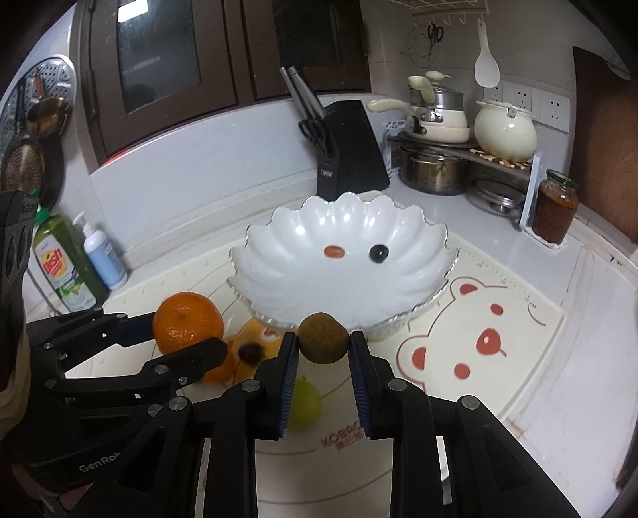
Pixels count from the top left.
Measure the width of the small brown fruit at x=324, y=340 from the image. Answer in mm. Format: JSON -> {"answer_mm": 26}
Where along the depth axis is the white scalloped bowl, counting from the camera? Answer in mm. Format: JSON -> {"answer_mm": 346}
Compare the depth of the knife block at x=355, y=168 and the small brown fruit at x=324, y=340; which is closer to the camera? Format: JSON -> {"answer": "small brown fruit"}
